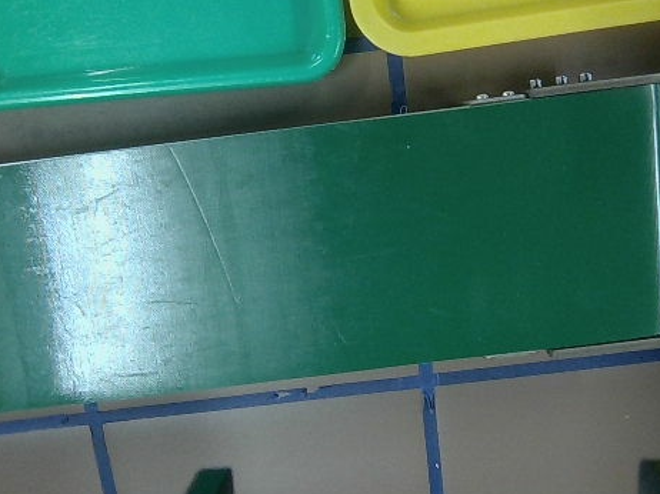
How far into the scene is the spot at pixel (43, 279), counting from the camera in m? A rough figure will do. approximately 0.41 meters
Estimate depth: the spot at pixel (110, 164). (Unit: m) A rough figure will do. approximately 0.39 meters
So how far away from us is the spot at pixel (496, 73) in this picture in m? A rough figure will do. approximately 0.43 meters
